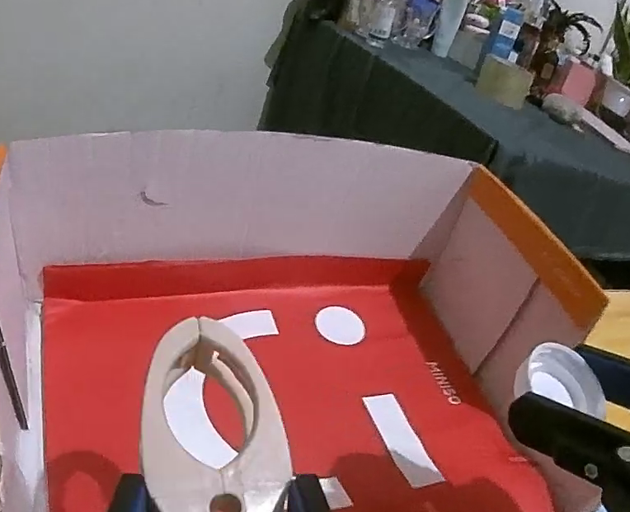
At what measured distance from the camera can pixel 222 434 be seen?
22.8 centimetres

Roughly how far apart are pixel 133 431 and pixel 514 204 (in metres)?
0.24

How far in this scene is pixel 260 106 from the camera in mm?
1186

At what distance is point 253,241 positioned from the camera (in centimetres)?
29.5

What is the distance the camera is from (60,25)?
0.85m

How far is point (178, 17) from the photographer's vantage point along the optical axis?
96.0 cm

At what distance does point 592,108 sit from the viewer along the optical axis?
1.15 metres

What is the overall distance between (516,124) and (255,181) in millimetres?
600

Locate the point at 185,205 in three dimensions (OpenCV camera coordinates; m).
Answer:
(-0.068, -0.028, 0.264)

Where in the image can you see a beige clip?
[208,448]

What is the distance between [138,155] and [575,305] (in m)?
0.23

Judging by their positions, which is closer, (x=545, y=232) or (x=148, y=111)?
(x=545, y=232)

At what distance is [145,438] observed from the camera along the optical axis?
0.11 m

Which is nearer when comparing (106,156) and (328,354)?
(106,156)

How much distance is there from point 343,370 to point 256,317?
0.06m

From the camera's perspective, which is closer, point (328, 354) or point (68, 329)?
point (68, 329)

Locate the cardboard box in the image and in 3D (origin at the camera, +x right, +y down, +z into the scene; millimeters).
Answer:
(218, 185), at (-50, -39, 266)

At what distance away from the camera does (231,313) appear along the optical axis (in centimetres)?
29.7

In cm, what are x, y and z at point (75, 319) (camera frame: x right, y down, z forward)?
(-13.3, 3.3, 25.9)
